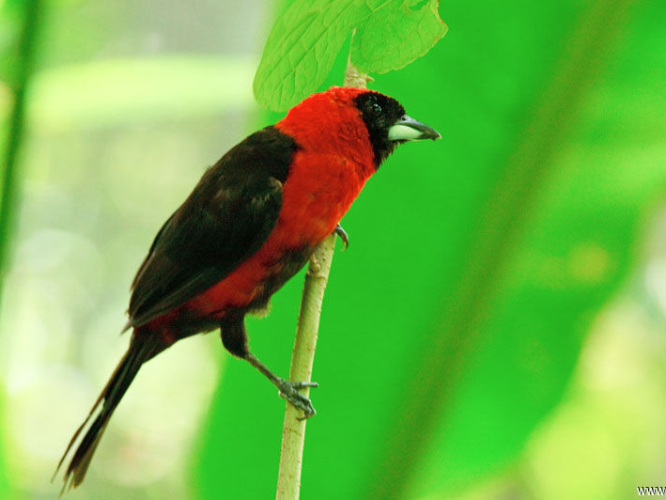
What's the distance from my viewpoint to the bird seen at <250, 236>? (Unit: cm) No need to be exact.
41 cm.
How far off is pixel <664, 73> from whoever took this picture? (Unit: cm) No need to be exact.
44 cm.
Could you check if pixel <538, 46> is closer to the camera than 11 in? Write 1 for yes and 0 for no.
0
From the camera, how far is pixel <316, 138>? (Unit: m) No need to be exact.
0.42 m.
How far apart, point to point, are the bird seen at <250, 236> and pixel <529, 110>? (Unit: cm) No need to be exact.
11 cm.
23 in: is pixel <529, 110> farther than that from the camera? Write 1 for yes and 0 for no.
0
